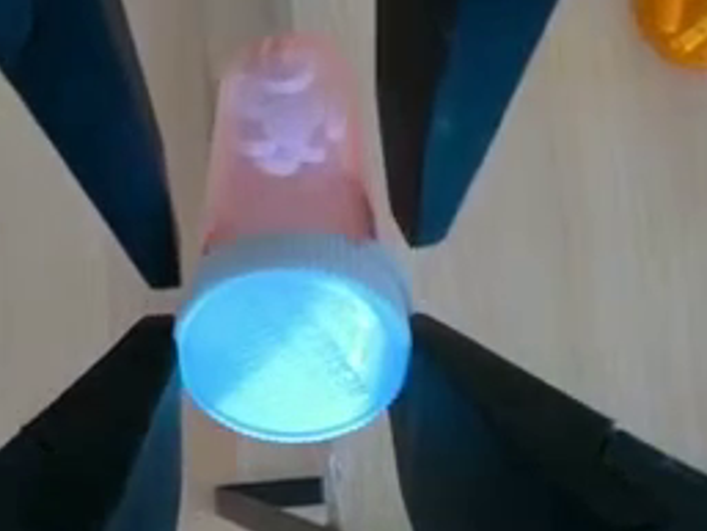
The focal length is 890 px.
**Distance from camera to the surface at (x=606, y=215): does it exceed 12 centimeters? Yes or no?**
yes

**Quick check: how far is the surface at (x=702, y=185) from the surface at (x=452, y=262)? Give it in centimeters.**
8.0 centimeters

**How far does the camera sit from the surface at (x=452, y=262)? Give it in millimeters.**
239 millimeters

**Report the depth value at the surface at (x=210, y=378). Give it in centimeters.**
10.6 centimeters

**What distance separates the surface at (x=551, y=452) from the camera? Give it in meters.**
0.078 meters

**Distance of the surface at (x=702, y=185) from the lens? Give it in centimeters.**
26.9 centimeters

